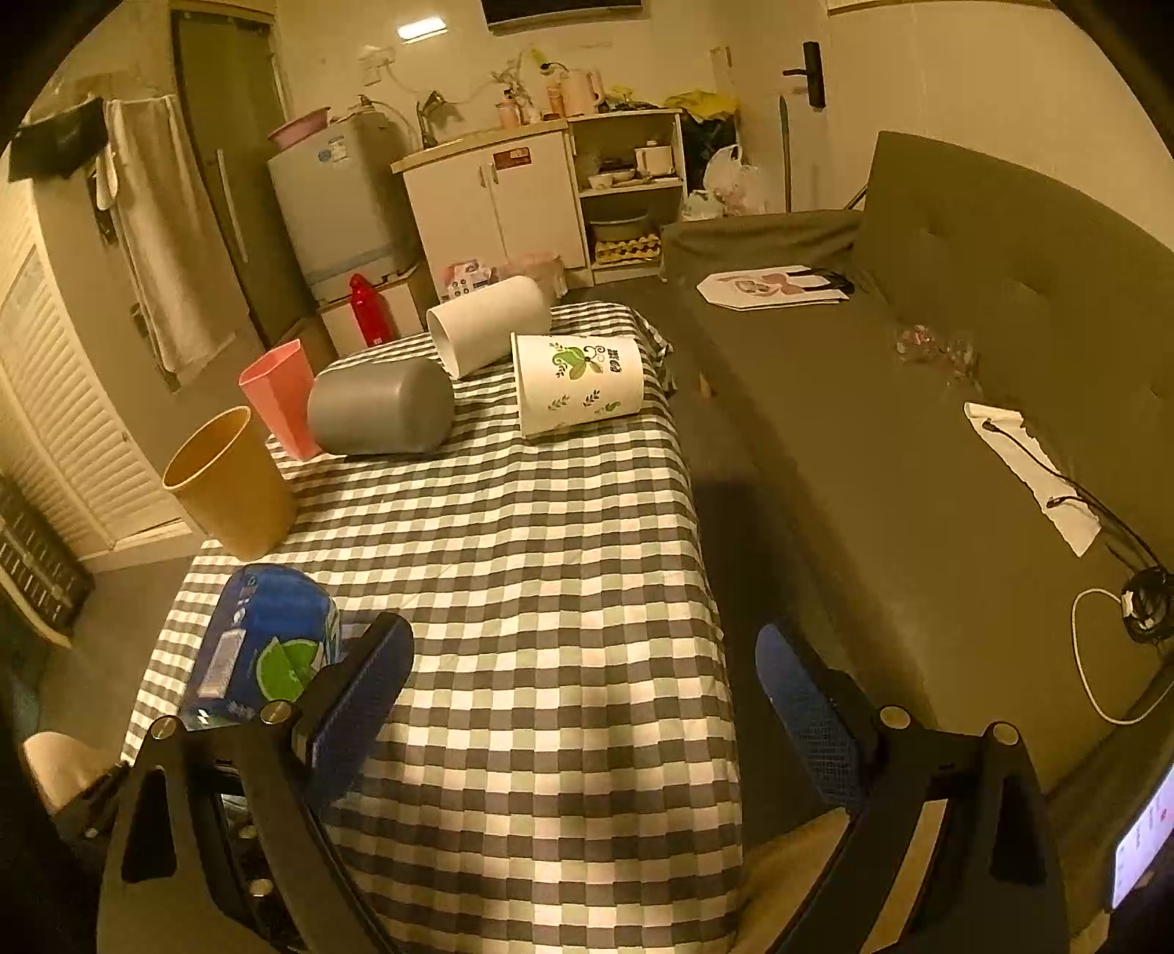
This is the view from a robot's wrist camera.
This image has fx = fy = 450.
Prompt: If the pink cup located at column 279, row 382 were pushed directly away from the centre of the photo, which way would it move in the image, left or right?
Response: left

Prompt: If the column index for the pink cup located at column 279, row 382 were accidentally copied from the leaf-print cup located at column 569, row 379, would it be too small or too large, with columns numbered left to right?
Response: too large

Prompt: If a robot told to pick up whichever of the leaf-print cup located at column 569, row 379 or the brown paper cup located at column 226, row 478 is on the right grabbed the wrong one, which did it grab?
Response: the brown paper cup

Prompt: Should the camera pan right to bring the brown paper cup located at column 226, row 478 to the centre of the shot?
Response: no

